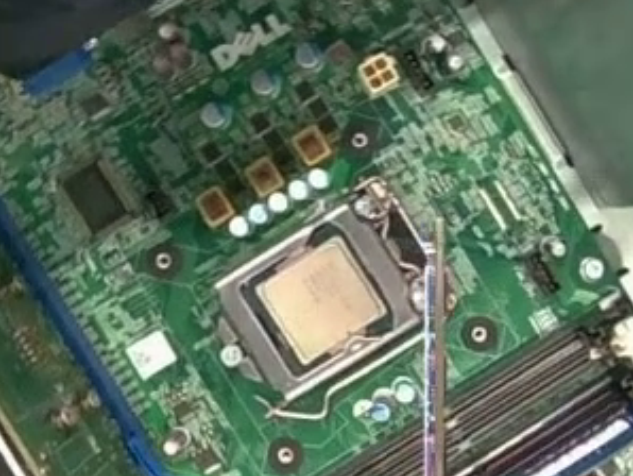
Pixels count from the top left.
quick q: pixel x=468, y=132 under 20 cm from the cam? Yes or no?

no

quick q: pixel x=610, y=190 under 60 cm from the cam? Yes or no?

yes

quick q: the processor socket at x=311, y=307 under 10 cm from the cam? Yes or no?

no

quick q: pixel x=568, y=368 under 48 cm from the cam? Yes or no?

yes

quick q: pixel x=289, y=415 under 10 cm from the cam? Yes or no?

no

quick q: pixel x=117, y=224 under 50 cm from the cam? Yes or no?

yes

